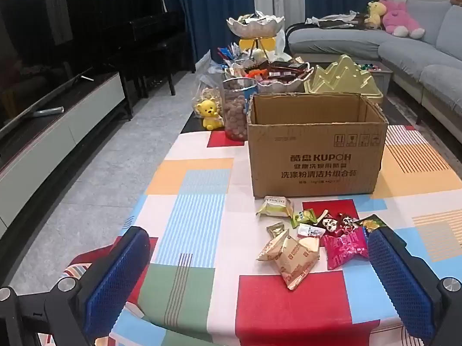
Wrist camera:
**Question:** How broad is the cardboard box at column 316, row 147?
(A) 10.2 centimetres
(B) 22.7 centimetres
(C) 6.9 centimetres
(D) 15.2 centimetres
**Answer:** B

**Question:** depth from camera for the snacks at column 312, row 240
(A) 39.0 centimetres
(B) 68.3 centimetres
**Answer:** A

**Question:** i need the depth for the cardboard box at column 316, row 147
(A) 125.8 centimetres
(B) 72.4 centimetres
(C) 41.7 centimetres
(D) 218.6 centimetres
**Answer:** C

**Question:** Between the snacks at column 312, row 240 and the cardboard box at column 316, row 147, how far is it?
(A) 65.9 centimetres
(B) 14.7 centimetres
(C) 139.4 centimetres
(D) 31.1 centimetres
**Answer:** B

